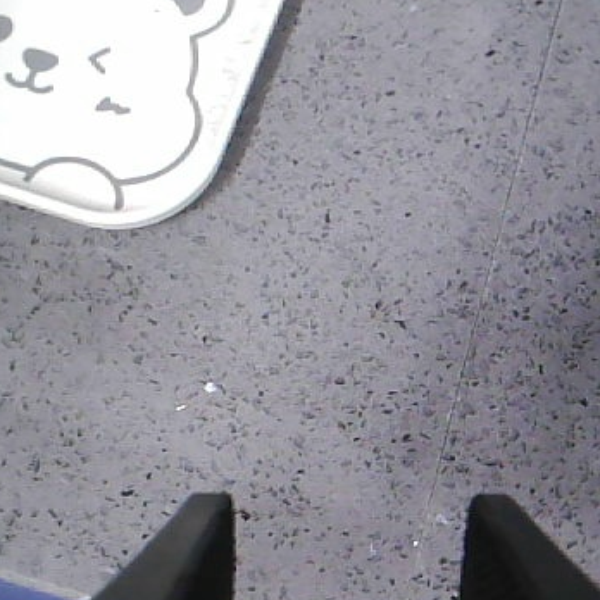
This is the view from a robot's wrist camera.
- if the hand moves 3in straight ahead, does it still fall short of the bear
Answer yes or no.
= yes
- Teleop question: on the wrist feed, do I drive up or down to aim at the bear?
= up
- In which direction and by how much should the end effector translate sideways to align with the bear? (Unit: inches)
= 3.8 to the left
